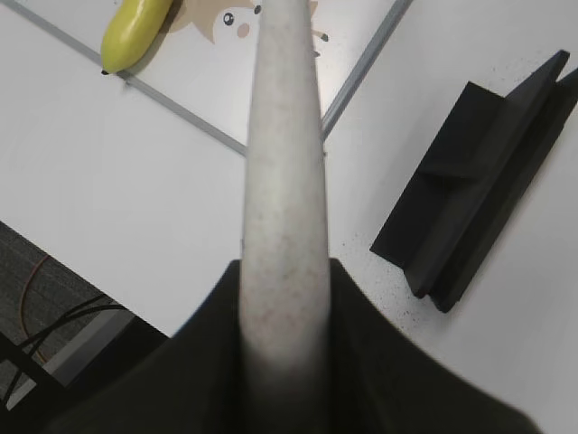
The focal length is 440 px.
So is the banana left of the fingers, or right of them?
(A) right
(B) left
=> B
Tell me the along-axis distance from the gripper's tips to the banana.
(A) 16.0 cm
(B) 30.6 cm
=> B
